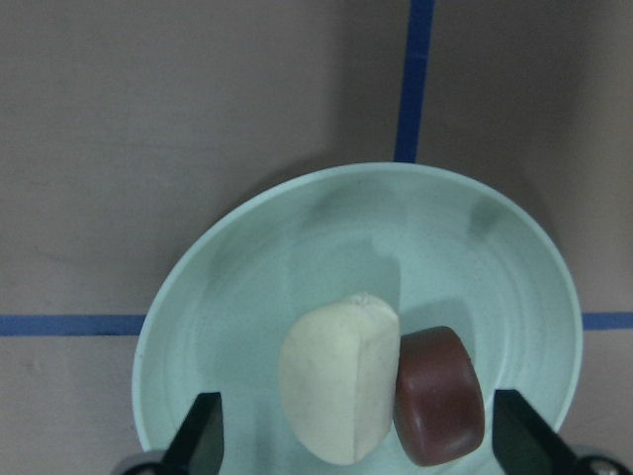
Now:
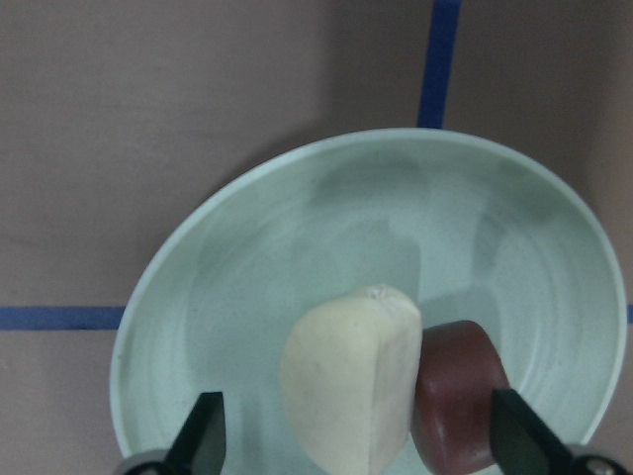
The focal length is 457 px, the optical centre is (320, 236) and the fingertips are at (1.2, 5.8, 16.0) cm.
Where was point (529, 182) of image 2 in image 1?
[491, 207]
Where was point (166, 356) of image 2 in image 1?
[179, 358]
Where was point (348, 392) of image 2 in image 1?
[335, 384]
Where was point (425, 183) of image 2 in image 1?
[403, 207]
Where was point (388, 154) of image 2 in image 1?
[369, 184]
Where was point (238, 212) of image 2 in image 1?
[243, 232]
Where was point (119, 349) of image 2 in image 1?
[140, 350]
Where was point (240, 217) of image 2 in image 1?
[245, 236]
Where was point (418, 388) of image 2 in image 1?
[398, 384]
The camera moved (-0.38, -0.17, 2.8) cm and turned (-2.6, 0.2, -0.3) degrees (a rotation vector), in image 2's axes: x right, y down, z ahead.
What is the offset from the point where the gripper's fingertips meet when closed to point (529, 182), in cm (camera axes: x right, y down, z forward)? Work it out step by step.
Match in image 1: (491, 207)
Lens distortion: small
With the camera's turn undone = (491, 207) rotated by (2.6, -0.2, 0.3) degrees = (490, 187)
Disparity in x = 490 - 529 = -39 px
Pixels from centre = 490 - 320 = 170 px
Depth = (focal length · move right - pixels from centre · move ahead) / disparity = (457 · (-0.38) - 170 · 2.8) / (-39) = (-173.66 - 476) / (-39) = -649.66 / (-39) = 16.7 cm
Right of the camera = (x - centre x) · depth / focal length = (529 - 320) · 16.7 / 457 = 7.6 cm
Down from the camera = (y - centre y) · depth / focal length = (182 - 236) · 16.7 / 457 = -2.0 cm
Offset = (right, down, depth) - fingertips = (7.6, -2.0, 16.7) - (1.2, 5.8, 16.0) = (6.4, -7.8, 0.7) cm
Between the fingers? no
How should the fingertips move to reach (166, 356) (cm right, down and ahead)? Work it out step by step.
Match in image 1: (179, 358)
Lens distortion: small
With the camera's turn undone = (179, 358) rotated by (2.6, -0.2, 0.3) degrees = (178, 335)
Disparity in y = 335 - 356 = -21 px
Pixels from centre = 335 - 236 = 99 px
Depth = (focal length · move down - pixels from centre · move ahead) / disparity = (457 · (-0.17) - 99 · 2.8) / (-21) = (-77.69 - 277.2) / (-21) = -354.89 / (-21) = 16.9 cm
Right of the camera = (x - centre x) · depth / focal length = (166 - 320) · 16.9 / 457 = -5.7 cm
Down from the camera = (y - centre y) · depth / focal length = (356 - 236) · 16.9 / 457 = 4.4 cm
Offset = (right, down, depth) - fingertips = (-5.7, 4.4, 16.9) - (1.2, 5.8, 16.0) = (-6.9, -1.4, 0.9) cm
Between the fingers? no
